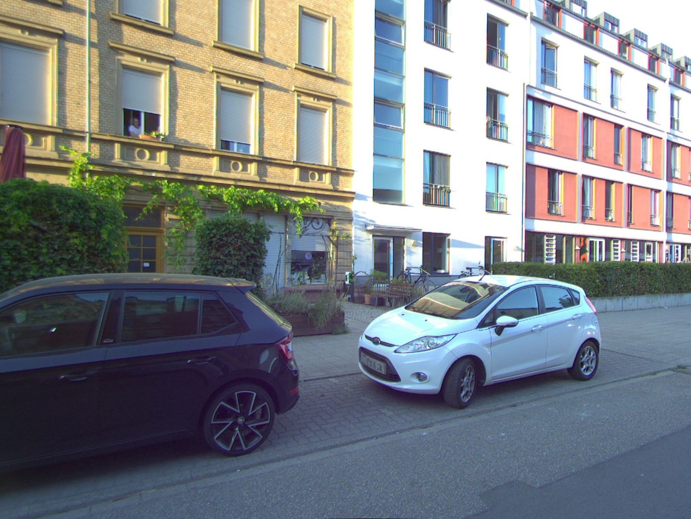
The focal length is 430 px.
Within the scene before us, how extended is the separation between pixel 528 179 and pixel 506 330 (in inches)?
765

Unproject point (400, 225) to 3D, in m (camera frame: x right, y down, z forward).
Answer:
(2.32, -1.36, 17.56)

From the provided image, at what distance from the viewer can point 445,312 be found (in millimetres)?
5243

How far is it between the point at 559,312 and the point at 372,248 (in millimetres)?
15281

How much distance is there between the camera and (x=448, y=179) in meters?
19.6

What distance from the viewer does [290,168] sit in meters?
16.1

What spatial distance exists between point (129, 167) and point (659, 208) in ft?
107

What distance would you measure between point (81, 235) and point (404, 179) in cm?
1357

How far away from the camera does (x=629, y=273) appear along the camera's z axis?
587 inches

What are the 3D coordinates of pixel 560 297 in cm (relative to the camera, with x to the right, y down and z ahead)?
(319, 54, 612)

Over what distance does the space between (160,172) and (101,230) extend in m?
7.36

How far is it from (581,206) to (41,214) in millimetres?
26462

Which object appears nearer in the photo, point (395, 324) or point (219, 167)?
point (395, 324)

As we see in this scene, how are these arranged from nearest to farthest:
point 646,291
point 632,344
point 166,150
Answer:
point 632,344 → point 166,150 → point 646,291

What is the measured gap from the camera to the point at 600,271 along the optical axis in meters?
14.1

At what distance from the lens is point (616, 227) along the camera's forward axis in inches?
1035

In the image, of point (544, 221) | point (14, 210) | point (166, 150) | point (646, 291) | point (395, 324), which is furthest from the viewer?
point (544, 221)

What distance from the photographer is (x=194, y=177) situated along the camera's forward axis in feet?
47.4

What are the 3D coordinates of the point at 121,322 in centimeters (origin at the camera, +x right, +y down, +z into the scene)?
(-174, 47, 344)

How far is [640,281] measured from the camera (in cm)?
1540

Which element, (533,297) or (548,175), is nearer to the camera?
(533,297)

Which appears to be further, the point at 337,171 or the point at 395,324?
the point at 337,171

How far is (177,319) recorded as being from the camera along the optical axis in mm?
3580
